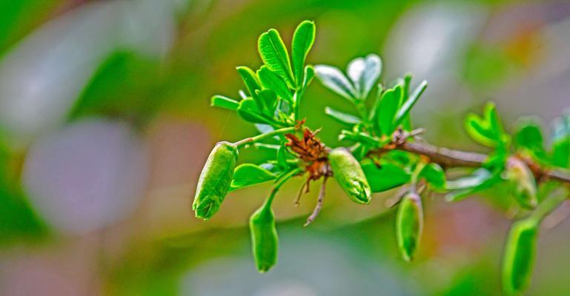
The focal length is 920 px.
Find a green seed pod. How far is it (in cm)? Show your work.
Position in the image: (215, 180)
Opposite edges: (201, 217), (229, 143)
Apparent span = √((229 − 201)² + (217 − 143)²) = 79 px
Actual span ≈ 1.3 cm
Distance = focal length × actual span / apparent span = 920 × 1.3 / 79 = 15.1 cm
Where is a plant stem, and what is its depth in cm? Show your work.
Position in the image: (264, 136)
Opposite edges: (234, 144), (296, 127)
Apparent span = √((296 − 234)² + (144 − 127)²) = 64 px
Actual span ≈ 1.1 cm
Distance = focal length × actual span / apparent span = 920 × 1.1 / 64 = 15.8 cm
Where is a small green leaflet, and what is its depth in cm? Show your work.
Position in the image: (302, 48)
Opposite edges: (297, 87), (306, 21)
Apparent span = √((306 − 297)² + (87 − 21)²) = 67 px
Actual span ≈ 1.2 cm
Distance = focal length × actual span / apparent span = 920 × 1.2 / 67 = 16.5 cm
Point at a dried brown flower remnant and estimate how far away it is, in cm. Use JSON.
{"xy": [310, 153], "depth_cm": 16.1}
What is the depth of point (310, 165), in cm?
16.4
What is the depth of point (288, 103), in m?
0.163
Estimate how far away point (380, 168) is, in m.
0.169
